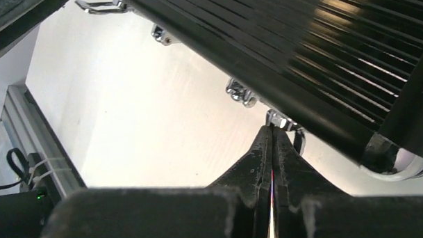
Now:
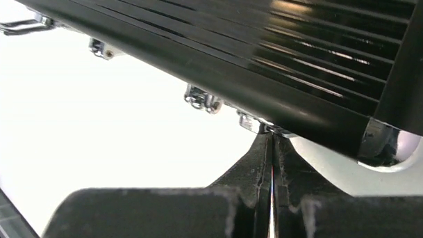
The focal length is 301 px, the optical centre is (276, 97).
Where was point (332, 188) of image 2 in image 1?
on the gripper
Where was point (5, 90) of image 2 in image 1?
[76, 55]
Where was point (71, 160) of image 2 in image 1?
[124, 122]
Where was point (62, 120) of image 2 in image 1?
[121, 85]
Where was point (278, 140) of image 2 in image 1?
on the gripper
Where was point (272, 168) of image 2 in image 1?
on the gripper
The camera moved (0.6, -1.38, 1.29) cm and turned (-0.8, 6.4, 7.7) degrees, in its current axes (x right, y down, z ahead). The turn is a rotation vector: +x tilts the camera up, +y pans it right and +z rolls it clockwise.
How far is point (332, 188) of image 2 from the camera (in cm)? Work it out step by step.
In image 1: it moves with the camera, so can't triangulate
Depth ≈ 7.7 cm
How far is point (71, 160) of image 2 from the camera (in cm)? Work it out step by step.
In image 1: (124, 122)
Lens distortion: small
With the camera's turn undone = (124, 122) rotated by (0.8, -6.4, -7.7) degrees = (84, 143)
Disparity in y = 143 - 160 = -17 px
Pixels from centre = 143 - 97 = 46 px
Depth = (focal length × move down - pixels from centre × move ahead) / disparity = (301 × (-1.38) - 46 × 1.29) / (-17) = (-415.38 - 59.34) / (-17) = -474.72 / (-17) = 27.9 cm
